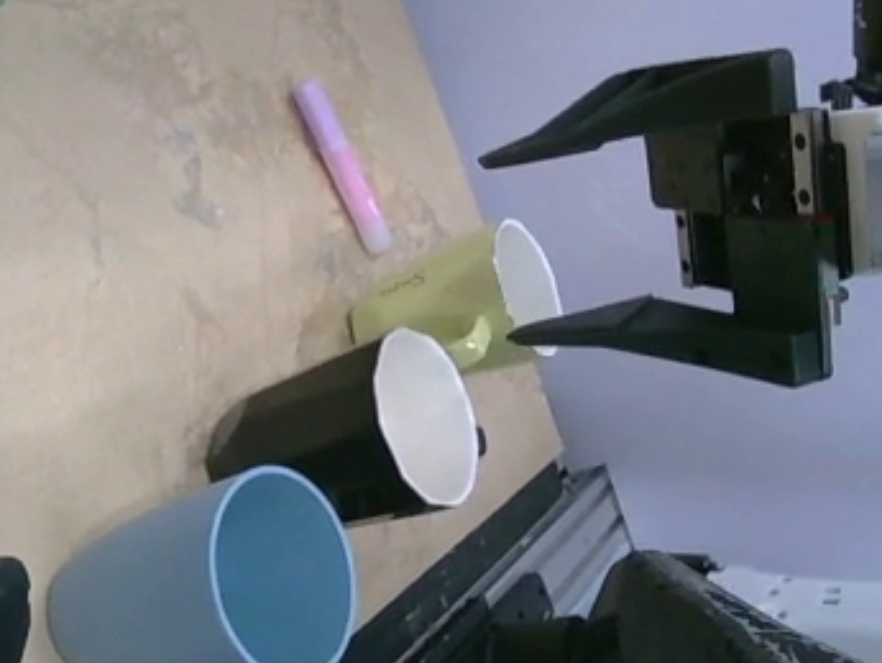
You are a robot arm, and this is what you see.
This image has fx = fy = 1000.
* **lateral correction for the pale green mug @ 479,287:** Right.
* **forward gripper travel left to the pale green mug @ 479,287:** 338 mm.
